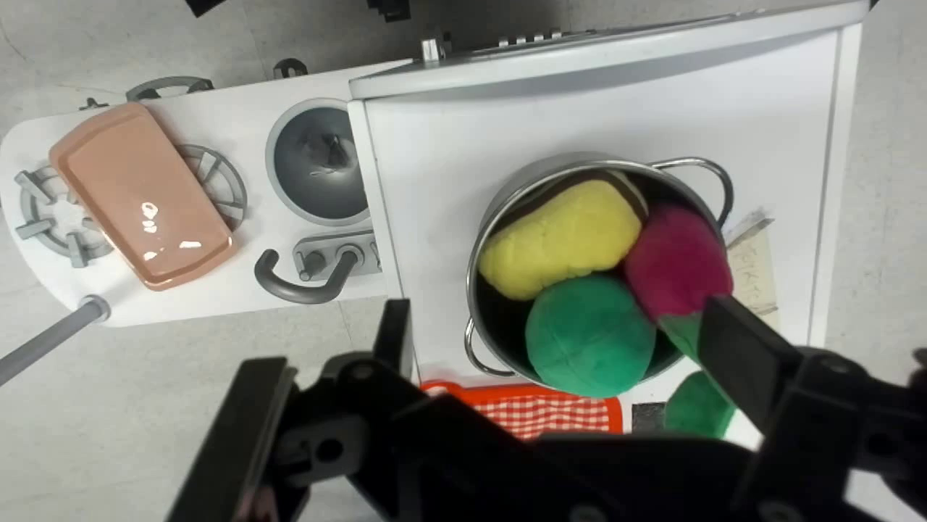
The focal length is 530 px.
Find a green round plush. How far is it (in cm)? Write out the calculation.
Location: (590, 332)
Edge pixels: (528, 319), (652, 350)
Size in pixels = √((652 - 528)² + (350 - 319)²) = 128 px
Actual size ≈ 5.8 cm
Depth = focal length · actual size / size in pixels = 530 · 5.8 / 128 = 24.0 cm
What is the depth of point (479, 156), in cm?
28.8
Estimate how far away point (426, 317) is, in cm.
32.1
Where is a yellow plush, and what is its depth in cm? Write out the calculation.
Location: (571, 236)
Edge pixels: (544, 189), (577, 276)
Size in pixels = √((577 - 544)² + (276 - 189)²) = 93 px
Actual size ≈ 4.4 cm
Depth = focal length · actual size / size in pixels = 530 · 4.4 / 93 = 25.1 cm
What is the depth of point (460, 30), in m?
1.012
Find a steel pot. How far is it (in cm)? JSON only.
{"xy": [497, 320], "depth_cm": 27.7}
